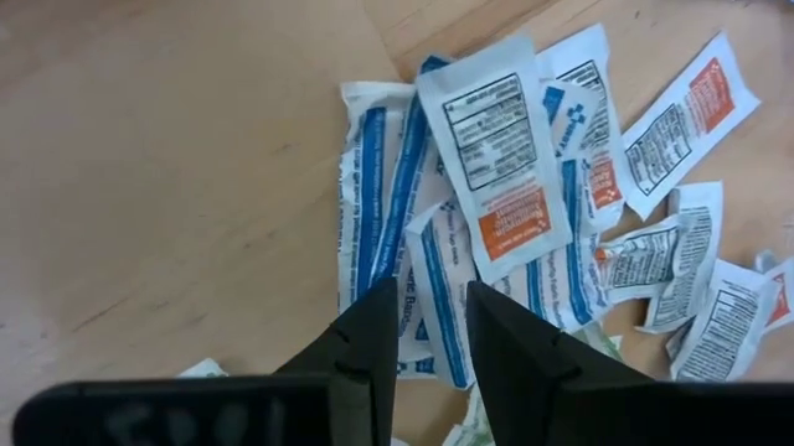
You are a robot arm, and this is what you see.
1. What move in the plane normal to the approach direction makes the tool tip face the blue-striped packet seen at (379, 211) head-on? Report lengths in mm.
left: 16 and up: 23
